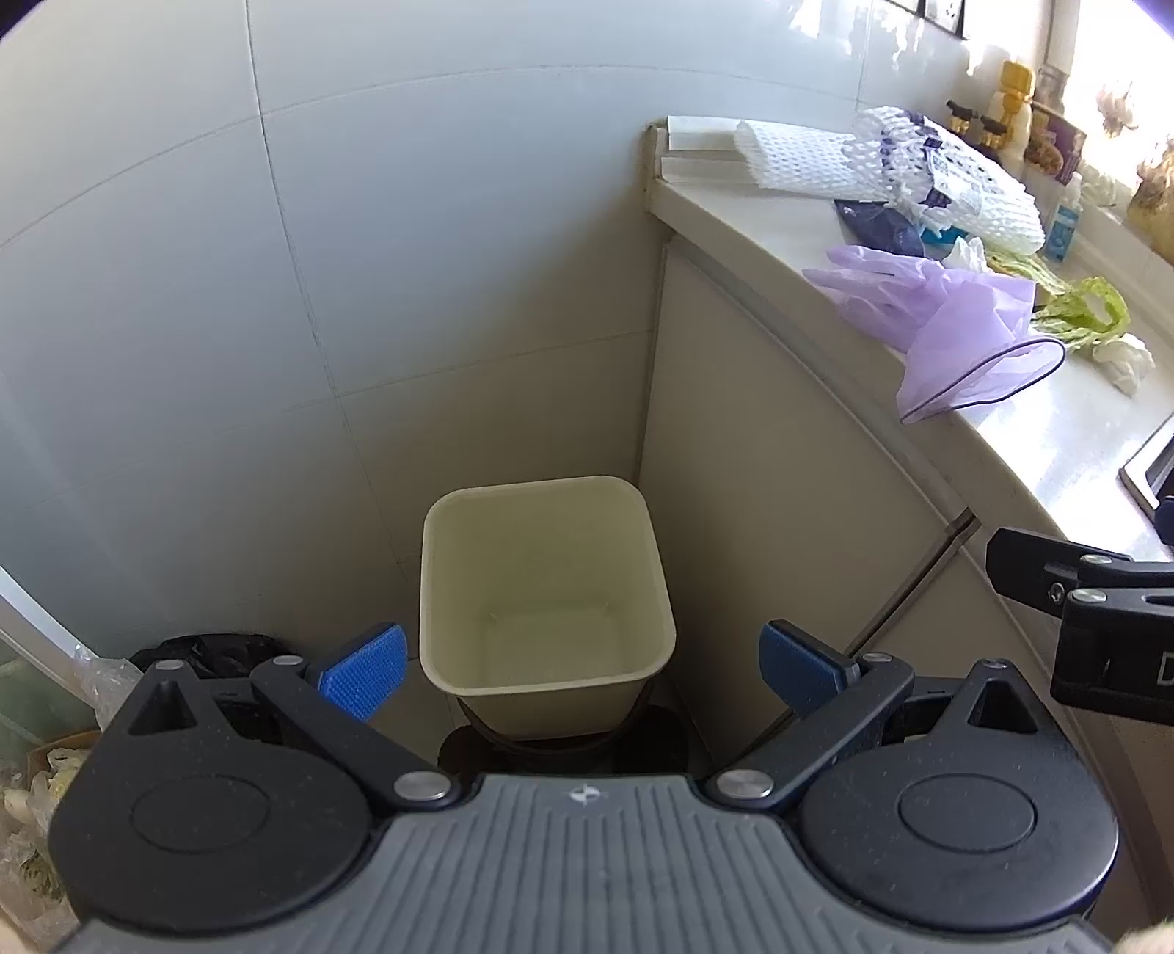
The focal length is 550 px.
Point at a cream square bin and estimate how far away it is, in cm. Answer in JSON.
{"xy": [547, 588], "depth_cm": 65.0}
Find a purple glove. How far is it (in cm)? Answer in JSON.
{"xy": [946, 323], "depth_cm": 22.2}
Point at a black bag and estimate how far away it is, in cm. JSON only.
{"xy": [213, 654], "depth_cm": 65.9}
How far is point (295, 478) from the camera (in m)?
0.539
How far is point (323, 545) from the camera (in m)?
0.624
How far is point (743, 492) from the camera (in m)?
0.505
